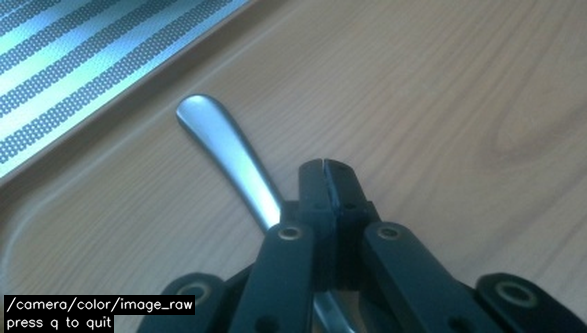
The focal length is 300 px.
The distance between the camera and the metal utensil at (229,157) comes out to 11.7cm.
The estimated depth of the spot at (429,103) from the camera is 12.9cm.
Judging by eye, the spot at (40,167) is 11.3cm from the camera.
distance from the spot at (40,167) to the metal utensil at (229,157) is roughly 7.1cm
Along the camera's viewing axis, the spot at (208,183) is 11.7cm out.
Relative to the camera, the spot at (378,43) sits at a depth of 14.1cm.
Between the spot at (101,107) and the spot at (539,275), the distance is 17.4cm.
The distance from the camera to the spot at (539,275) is 10.5cm.
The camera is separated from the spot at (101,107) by 11.9cm.
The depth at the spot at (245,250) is 10.8cm.
